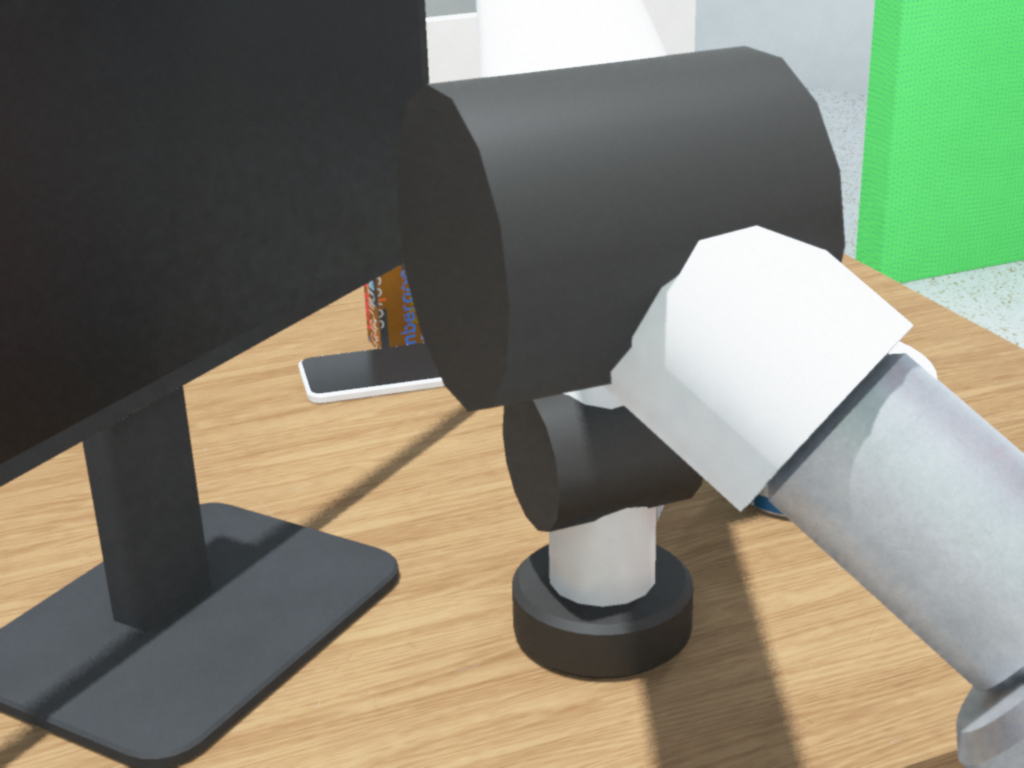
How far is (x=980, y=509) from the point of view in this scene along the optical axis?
0.998 feet

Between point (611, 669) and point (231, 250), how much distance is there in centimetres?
31.0

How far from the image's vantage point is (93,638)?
2.618 ft

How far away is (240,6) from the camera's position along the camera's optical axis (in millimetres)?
758

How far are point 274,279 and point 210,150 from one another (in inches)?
3.78

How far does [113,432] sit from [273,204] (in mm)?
161

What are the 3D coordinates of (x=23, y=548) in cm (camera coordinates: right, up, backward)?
(-31.3, -10.5, -90.9)

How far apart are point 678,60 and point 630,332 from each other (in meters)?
0.070

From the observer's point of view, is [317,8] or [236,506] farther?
[236,506]

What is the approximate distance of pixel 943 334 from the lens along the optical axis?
1178 mm

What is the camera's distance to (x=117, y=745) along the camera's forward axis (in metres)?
0.713

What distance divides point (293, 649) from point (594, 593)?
0.555 ft

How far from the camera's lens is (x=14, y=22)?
2.074ft

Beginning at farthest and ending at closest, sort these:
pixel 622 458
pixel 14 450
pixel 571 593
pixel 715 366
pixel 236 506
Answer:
1. pixel 236 506
2. pixel 571 593
3. pixel 622 458
4. pixel 14 450
5. pixel 715 366

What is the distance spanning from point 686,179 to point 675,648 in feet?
1.648

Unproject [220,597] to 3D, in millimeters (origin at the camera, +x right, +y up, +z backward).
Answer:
(-171, -125, -832)

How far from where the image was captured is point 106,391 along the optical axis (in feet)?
2.378

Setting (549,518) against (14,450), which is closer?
(14,450)

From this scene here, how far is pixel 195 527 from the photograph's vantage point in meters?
0.822

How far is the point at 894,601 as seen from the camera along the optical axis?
1.044ft

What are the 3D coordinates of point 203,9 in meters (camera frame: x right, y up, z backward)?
(-0.160, 0.194, -0.734)

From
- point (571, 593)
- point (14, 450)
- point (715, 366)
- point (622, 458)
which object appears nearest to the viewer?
point (715, 366)
